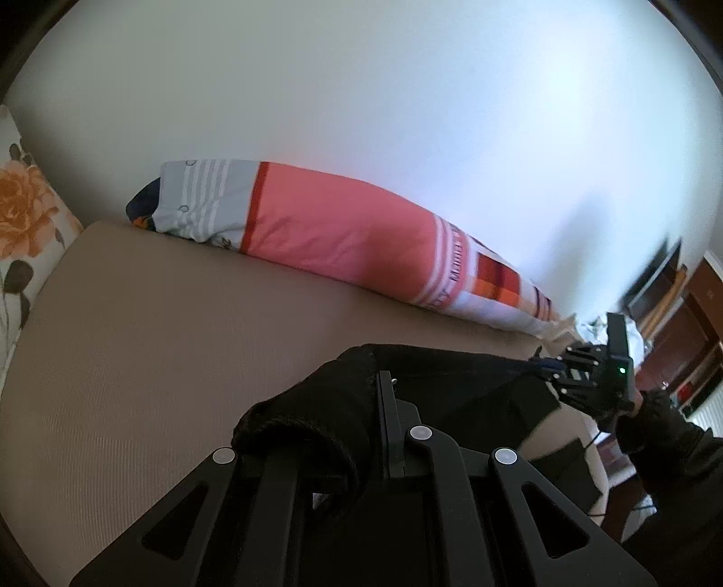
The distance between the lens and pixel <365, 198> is 0.387 metres.
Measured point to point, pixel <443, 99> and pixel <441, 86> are 0.024 metres apart.
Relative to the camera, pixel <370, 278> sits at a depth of 0.437 metres.
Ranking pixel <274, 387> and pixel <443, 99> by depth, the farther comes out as pixel <443, 99>.
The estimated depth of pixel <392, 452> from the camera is 0.072 metres.
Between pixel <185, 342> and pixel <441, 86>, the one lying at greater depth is pixel <441, 86>.
